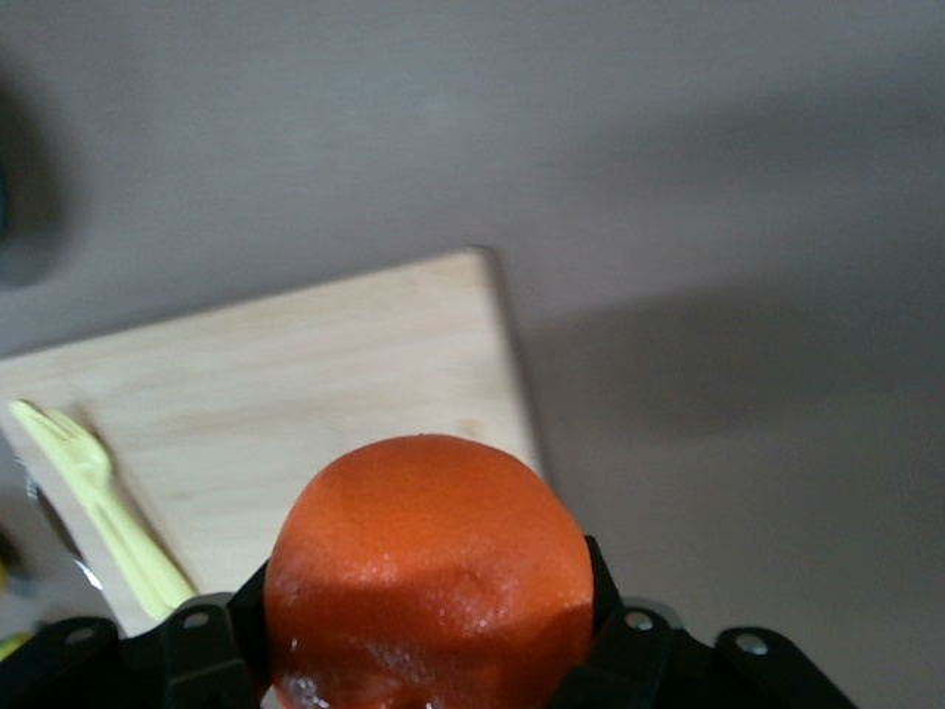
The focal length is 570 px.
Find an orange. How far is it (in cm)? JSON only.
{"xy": [431, 579], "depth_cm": 11.2}
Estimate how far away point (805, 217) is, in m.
0.241
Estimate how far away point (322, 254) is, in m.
0.287
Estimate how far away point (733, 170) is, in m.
0.239
